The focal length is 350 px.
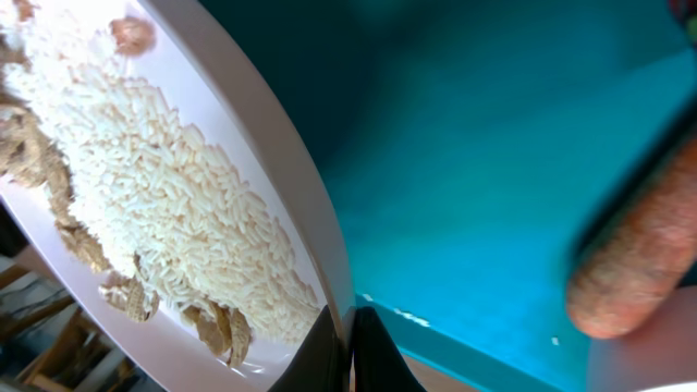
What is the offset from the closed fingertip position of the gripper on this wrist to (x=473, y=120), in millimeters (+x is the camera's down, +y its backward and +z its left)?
(-62, -35, -46)

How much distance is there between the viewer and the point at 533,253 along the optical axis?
0.155 m

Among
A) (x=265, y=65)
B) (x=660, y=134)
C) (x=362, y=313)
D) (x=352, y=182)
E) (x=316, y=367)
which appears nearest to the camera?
(x=316, y=367)

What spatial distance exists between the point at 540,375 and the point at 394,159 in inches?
6.28

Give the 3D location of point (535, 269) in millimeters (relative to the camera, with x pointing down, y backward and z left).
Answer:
(33, -160, -84)

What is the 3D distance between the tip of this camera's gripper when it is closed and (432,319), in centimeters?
12.9

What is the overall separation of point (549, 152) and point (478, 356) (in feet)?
0.453

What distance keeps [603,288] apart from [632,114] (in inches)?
2.35

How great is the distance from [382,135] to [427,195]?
0.034 metres

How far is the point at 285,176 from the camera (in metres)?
0.072

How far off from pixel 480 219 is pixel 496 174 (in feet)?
0.078

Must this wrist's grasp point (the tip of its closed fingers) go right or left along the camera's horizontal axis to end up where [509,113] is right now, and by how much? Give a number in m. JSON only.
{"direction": "right", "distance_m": 0.057}

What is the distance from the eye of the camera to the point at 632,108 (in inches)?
4.36

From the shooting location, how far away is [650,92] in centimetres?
10.7

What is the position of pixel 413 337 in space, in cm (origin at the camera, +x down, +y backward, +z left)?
(8.4, -21.3, -3.8)

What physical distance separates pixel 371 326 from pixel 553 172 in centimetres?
9.6

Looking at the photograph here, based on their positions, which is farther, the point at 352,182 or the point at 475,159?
the point at 352,182

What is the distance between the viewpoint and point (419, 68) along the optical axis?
12.6 centimetres

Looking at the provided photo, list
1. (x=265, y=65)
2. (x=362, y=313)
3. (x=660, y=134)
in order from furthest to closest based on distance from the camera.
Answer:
(x=265, y=65) → (x=660, y=134) → (x=362, y=313)

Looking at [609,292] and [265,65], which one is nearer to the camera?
[609,292]

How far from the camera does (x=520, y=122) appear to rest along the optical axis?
125mm

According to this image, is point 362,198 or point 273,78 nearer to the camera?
point 273,78

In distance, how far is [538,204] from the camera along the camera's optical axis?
141mm

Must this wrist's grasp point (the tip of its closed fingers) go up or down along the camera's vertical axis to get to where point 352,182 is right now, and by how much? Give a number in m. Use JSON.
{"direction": "up", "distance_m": 0.041}

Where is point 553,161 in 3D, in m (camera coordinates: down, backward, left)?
(-0.013, -0.129, -0.075)

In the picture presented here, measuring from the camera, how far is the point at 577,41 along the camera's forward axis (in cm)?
10.6

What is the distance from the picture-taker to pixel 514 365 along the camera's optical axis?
20.6 cm
